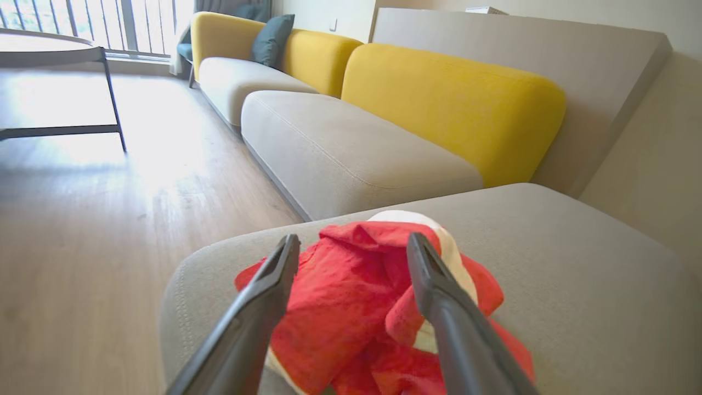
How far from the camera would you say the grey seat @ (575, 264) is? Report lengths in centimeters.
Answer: 49.5 cm
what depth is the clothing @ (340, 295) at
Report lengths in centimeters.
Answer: 21.0 cm
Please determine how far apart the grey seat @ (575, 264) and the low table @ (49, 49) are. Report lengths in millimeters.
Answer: 1555 mm
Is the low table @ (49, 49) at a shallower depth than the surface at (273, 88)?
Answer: yes
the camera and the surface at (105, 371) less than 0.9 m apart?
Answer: yes
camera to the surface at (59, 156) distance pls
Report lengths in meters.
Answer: 1.129 m
